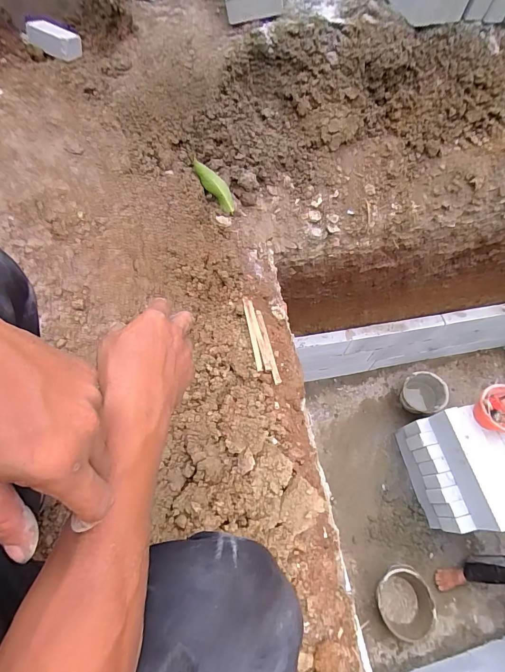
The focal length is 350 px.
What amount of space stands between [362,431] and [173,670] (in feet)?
7.52

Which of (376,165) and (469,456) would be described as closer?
(376,165)

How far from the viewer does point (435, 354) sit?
94.58 inches

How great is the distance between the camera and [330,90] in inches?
48.83

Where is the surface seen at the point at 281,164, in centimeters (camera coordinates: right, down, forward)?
(10.5, -62.9, 129.9)

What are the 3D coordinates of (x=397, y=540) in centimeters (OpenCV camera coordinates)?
(84.3, 119.0, 205.3)

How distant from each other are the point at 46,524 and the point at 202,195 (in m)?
0.99

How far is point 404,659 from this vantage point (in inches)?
69.88

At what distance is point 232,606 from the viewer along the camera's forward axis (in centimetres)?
26.0

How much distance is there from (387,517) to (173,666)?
2212 mm

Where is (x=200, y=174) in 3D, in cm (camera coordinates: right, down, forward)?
(-17.3, -53.5, 117.0)

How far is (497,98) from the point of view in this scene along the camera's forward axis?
1280mm

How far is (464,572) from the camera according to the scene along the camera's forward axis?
73.88 inches

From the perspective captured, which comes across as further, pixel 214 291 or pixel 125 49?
pixel 125 49

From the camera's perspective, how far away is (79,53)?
4.249ft

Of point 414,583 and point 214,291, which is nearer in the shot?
point 214,291

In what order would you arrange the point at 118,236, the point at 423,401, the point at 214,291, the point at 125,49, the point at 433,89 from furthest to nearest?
the point at 423,401 → the point at 433,89 → the point at 125,49 → the point at 214,291 → the point at 118,236

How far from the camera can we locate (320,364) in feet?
7.23

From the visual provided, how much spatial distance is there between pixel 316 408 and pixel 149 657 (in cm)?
220.0

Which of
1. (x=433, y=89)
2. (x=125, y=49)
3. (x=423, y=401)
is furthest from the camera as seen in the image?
(x=423, y=401)

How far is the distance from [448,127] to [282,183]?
646 mm

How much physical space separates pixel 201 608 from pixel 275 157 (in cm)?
133.3

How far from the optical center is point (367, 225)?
4.596ft
